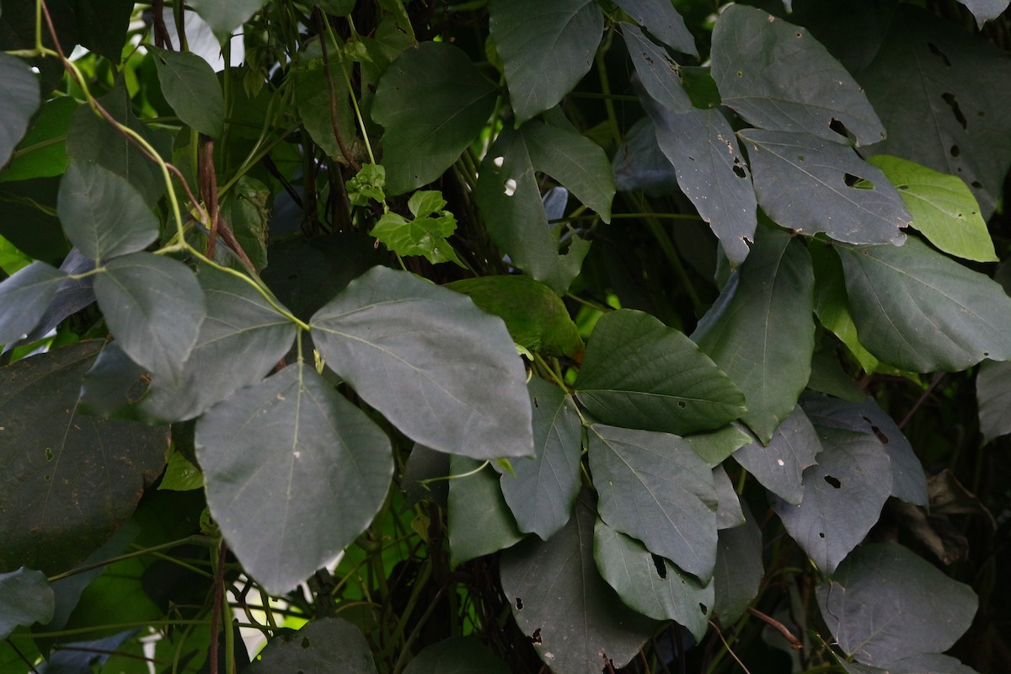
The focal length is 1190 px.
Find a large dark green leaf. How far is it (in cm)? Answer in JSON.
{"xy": [291, 473], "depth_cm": 72.1}
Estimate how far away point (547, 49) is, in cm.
94.0
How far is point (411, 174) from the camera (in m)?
0.98
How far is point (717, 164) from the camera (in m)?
0.99
